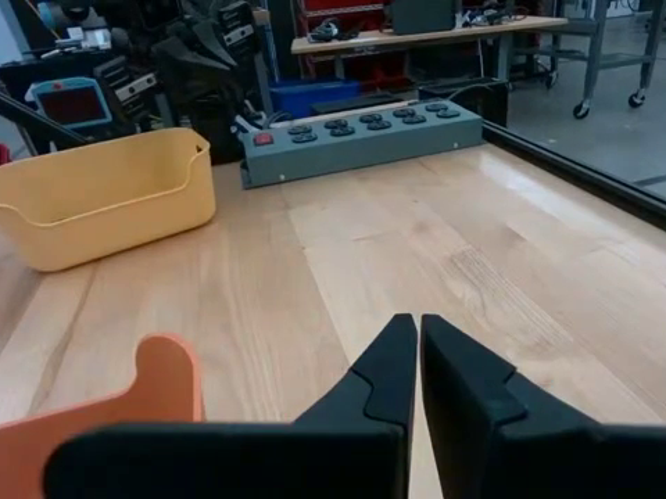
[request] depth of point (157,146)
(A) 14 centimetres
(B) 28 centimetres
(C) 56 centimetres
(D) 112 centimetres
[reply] C
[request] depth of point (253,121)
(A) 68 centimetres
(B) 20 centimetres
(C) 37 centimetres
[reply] A
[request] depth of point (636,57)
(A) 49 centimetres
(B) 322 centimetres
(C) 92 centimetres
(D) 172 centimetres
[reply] B
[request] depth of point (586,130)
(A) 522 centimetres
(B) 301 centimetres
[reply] B
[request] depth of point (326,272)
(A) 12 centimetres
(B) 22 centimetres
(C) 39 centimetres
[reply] C
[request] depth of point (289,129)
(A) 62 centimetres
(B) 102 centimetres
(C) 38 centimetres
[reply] A
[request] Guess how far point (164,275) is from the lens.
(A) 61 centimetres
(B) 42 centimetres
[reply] B
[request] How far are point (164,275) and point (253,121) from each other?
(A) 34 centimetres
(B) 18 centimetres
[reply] A
